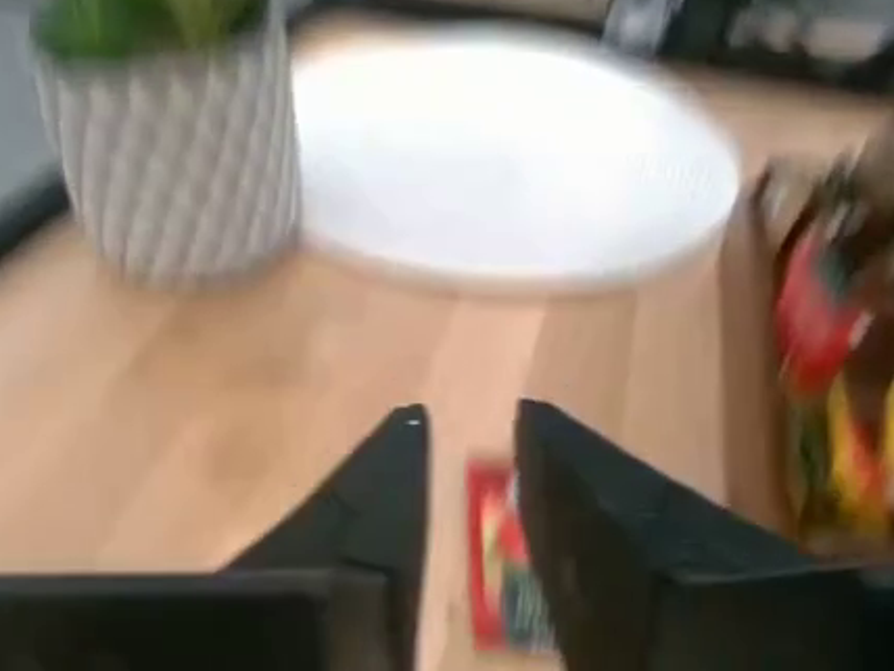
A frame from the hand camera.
If you faced the camera, which of your ears, right or left, would be farther from the potted green plant?
Left.

If this image were projected onto a see-through screen, is the potted green plant on the left or right for viewers on the projector's side?
Left.

If the gripper moved sideways into the white disc, which side of the gripper, left or right, would trail behind the contact, as the camera sees it?
Left.

If this scene were split into depth-ordered layers for compositing, would the layer for the potted green plant sit below the layer for the white disc?
No.

